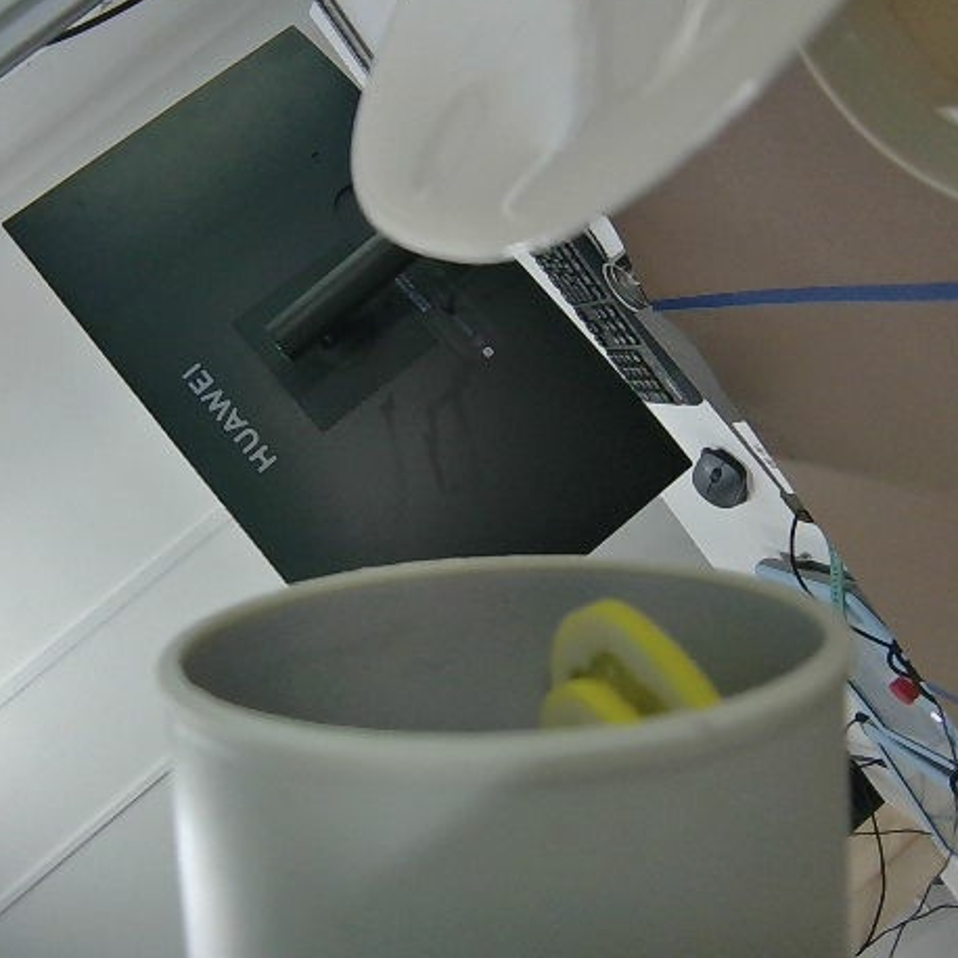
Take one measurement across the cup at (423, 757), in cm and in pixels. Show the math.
Real size ~ 7.4 cm
Edge pixels: (172, 757), (844, 757)
Size in pixels = 844 - 172 = 672 px
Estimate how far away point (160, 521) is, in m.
2.484
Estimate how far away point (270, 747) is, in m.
0.091
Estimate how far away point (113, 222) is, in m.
0.823
